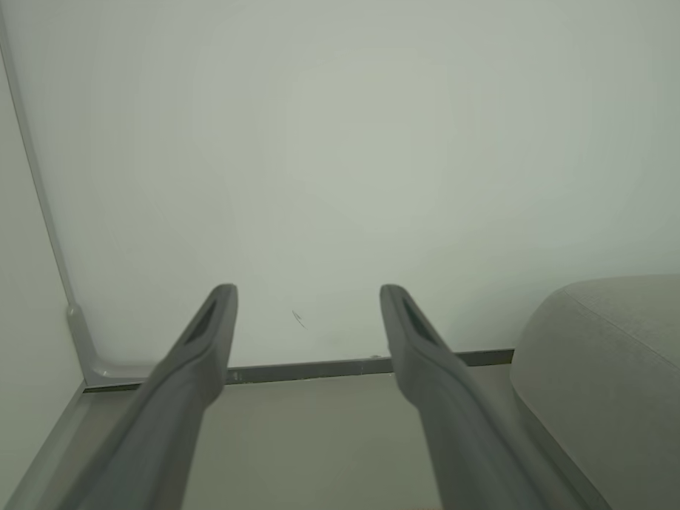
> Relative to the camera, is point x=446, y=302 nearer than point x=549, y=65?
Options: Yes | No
No
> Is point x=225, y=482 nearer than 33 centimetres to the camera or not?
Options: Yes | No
No
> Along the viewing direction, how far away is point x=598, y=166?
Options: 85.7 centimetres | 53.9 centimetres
85.7 centimetres
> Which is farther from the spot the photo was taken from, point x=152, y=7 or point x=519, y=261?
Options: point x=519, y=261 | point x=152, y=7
point x=519, y=261
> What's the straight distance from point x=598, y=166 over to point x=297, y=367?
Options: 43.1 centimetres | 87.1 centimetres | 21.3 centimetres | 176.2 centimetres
87.1 centimetres
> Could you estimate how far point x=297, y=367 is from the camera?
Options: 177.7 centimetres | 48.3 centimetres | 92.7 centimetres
92.7 centimetres
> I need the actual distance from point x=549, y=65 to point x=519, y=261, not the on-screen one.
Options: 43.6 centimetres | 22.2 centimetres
43.6 centimetres
